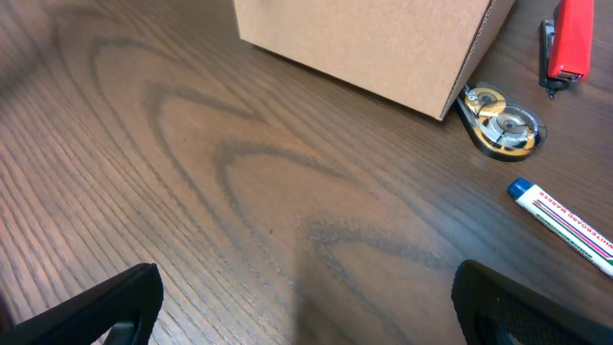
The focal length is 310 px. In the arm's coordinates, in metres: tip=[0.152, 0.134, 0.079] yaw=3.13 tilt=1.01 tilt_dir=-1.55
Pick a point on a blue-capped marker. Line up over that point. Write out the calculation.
Blue-capped marker: pixel (569, 226)
Spot straight below the gripper: (312, 324)
Error right in the picture ~ 0.152 m
Error up in the picture ~ 0.050 m
Picture right, in the arm's axes = (cos(yaw), sin(yaw)) = (cos(3.13), sin(3.13)) = (-1.000, 0.012)
Picture up, in the arm's axes = (-sin(yaw), cos(yaw)) = (-0.012, -1.000)
Move = error right * picture right + error up * picture up = 0.152 * (-1.000, 0.012) + 0.050 * (-0.012, -1.000) = (-0.153, -0.048) m
Goal = tip + move = (0.152, 0.134) + (-0.153, -0.048) = (-0.001, 0.086) m
Length of the move = sqrt((-0.153)**2 + (-0.048)**2) = 0.160 m
Already lined up (within 0.02 m)? 0.160 >= 0.02, so no
